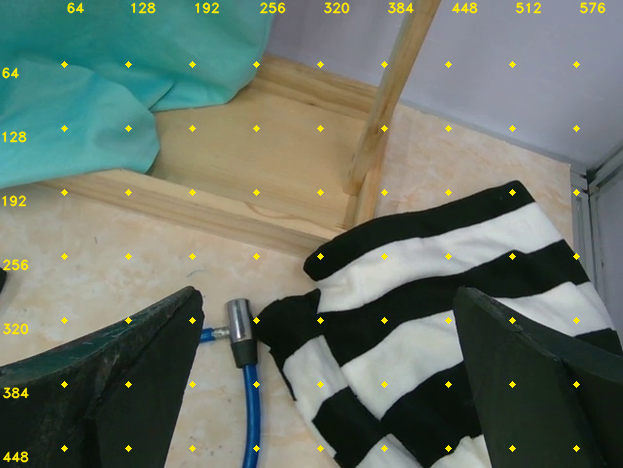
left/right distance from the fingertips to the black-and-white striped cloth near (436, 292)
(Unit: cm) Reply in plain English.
The left/right gap between the gripper fingers and the black-and-white striped cloth near (436, 292) measures 9.8 cm to the right.

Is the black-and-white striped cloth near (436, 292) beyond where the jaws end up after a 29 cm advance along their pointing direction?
no

